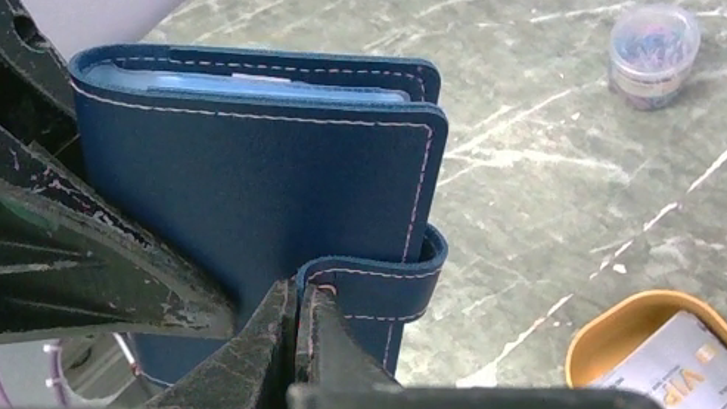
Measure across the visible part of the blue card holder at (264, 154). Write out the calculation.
True size ≈ 7.0 cm
Edges: (106, 198), (427, 217)
Size in the image = √((427 − 106)² + (217 − 198)²) = 322 px
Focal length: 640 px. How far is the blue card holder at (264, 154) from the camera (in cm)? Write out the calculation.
Distance = focal length × true size / size in the image = 640 × 7.0 / 322 = 13.9 cm
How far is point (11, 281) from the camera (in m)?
0.16
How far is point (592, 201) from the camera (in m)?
0.48
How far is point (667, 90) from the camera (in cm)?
46.4
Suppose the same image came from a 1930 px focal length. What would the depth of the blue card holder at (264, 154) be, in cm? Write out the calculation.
Distance = focal length × true size / size in the image = 1930 × 7.0 / 322 = 42.0 cm
